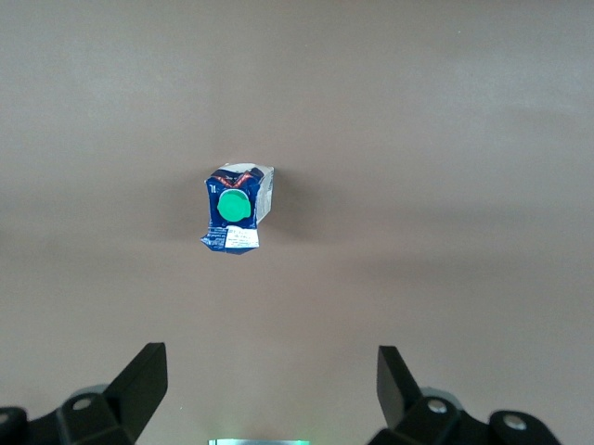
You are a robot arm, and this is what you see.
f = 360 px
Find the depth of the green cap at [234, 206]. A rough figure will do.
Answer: 15 in or so.
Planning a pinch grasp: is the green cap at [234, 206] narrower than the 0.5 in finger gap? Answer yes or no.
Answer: no
